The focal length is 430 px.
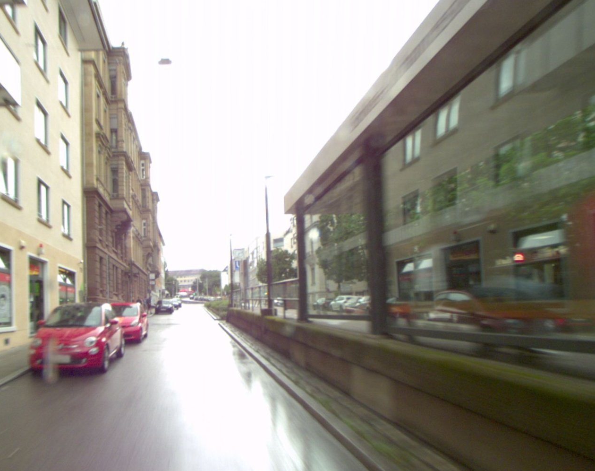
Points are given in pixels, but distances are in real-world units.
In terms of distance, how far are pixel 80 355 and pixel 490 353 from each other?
22.6ft

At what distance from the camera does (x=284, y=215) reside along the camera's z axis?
9526mm

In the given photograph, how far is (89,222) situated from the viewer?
23.3m

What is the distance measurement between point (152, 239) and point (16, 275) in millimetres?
37950

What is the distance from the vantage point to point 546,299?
339cm

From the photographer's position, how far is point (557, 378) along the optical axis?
300 cm

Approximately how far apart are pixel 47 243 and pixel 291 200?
11.2m

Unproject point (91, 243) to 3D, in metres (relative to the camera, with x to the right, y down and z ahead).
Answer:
(-12.02, 0.29, 23.19)

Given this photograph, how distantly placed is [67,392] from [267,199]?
7.75m

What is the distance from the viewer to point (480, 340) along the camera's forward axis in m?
3.97

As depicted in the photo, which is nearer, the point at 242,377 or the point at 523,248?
the point at 523,248

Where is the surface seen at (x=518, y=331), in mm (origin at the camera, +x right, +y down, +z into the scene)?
(1484, 708, 3473)

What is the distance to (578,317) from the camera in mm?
2911

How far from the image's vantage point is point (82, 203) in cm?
2350

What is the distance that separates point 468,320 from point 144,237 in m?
48.5

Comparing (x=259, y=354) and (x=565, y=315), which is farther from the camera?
(x=259, y=354)

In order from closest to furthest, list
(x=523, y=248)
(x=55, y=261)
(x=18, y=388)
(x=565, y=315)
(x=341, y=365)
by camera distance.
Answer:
1. (x=565, y=315)
2. (x=523, y=248)
3. (x=341, y=365)
4. (x=18, y=388)
5. (x=55, y=261)

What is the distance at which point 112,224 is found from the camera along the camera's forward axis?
93.1 ft

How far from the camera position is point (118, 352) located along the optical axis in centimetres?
975

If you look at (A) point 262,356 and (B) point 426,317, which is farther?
(A) point 262,356

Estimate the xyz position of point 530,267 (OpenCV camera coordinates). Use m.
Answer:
(1.63, 0.27, 3.72)

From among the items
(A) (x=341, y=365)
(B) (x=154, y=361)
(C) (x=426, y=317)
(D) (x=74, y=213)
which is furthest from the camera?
(D) (x=74, y=213)

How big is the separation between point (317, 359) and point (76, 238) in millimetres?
16142
